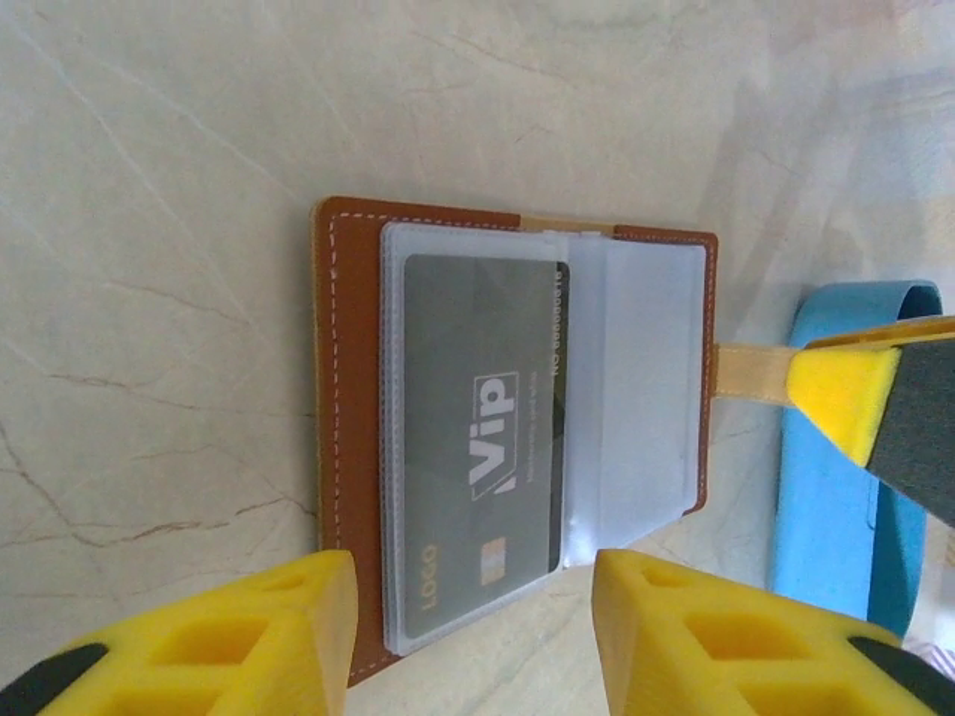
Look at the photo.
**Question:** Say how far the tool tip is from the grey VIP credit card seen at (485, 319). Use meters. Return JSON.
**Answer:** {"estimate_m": 0.062}

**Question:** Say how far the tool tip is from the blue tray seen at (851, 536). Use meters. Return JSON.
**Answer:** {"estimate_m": 0.236}

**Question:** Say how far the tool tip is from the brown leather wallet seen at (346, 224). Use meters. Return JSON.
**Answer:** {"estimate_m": 0.069}

